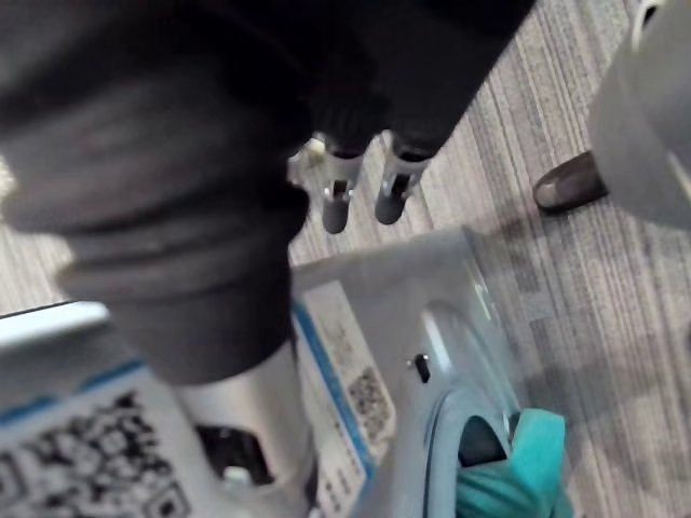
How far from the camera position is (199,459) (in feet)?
0.346

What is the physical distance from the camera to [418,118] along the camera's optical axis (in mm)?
83

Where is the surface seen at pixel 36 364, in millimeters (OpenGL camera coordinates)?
(-88, -27, -97)

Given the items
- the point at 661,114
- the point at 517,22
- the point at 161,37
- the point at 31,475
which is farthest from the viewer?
the point at 661,114

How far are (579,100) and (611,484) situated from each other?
618mm

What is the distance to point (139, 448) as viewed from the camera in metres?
0.101

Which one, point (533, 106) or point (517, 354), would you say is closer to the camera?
point (533, 106)

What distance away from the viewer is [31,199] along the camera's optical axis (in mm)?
48

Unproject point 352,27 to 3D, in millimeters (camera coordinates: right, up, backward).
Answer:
(3, 44, -60)

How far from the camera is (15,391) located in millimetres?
92

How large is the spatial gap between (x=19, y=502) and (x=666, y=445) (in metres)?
0.758

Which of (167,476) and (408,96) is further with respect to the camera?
(167,476)

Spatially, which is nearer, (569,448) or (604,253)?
(604,253)

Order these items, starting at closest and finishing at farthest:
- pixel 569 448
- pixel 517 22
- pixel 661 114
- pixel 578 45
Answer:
pixel 517 22 < pixel 661 114 < pixel 578 45 < pixel 569 448

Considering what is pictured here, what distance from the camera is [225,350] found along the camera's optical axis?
0.226ft

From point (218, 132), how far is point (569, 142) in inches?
23.32

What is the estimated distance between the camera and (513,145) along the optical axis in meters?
0.516

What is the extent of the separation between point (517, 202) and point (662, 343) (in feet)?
0.963

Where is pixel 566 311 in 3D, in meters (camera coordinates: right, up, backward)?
(0.372, -0.064, -0.529)

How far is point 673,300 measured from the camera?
1.524 ft

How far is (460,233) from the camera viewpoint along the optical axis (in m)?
0.558

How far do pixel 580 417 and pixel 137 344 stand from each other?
2.290ft

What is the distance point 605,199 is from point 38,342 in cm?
62.7
